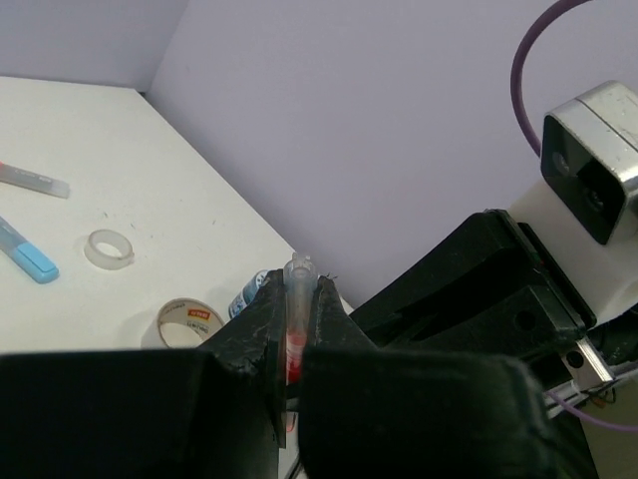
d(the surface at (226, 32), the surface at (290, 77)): 6.3 in
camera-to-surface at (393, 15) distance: 24.9 in
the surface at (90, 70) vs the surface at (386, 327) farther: The surface at (90, 70)
